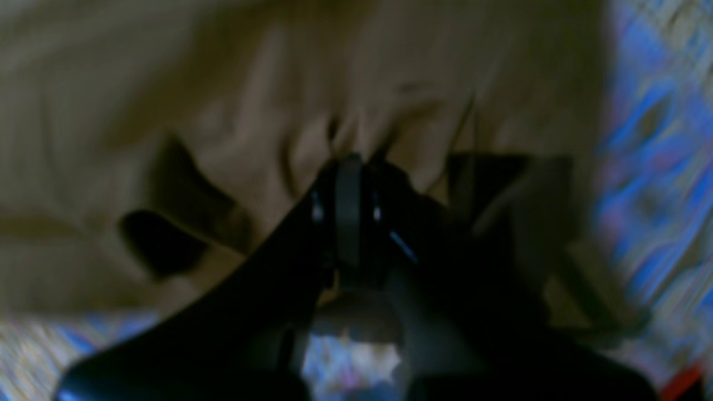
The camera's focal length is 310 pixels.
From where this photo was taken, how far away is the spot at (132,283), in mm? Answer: 140 mm
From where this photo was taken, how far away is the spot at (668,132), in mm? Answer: 129 mm
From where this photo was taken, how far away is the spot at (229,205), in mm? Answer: 137 mm
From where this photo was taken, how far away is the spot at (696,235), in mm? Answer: 133 mm
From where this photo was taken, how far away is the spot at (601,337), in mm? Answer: 130 mm
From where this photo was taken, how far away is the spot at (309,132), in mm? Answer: 127 mm
